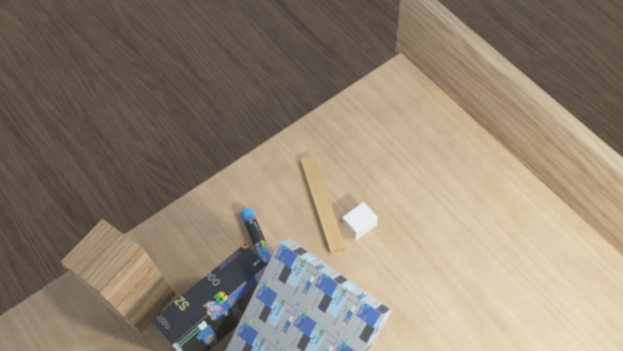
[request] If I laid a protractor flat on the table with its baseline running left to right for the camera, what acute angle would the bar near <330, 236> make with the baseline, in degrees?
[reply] 74
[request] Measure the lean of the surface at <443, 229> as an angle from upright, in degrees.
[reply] 90
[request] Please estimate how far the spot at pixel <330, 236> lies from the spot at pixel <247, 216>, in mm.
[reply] 114
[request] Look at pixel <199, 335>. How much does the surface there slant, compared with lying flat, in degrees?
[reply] 90
